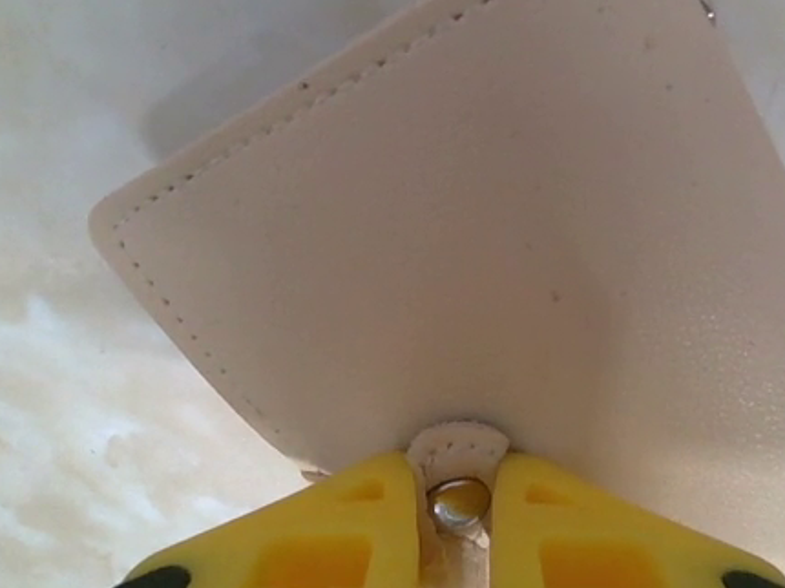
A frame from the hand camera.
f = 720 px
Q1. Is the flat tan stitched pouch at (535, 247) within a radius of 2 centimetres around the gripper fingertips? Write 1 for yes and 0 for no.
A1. 0

